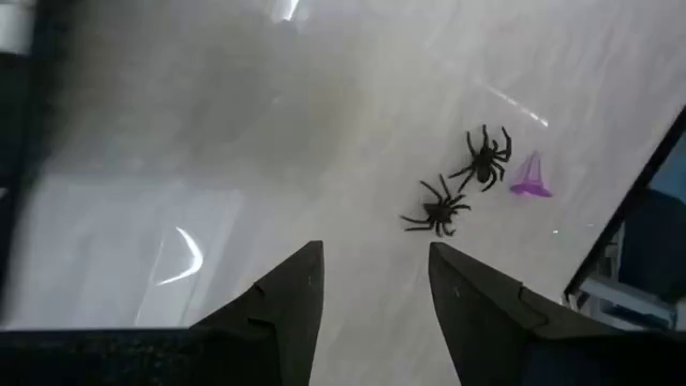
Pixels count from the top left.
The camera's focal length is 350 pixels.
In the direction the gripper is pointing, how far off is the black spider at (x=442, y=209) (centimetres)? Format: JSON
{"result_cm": 5.8}
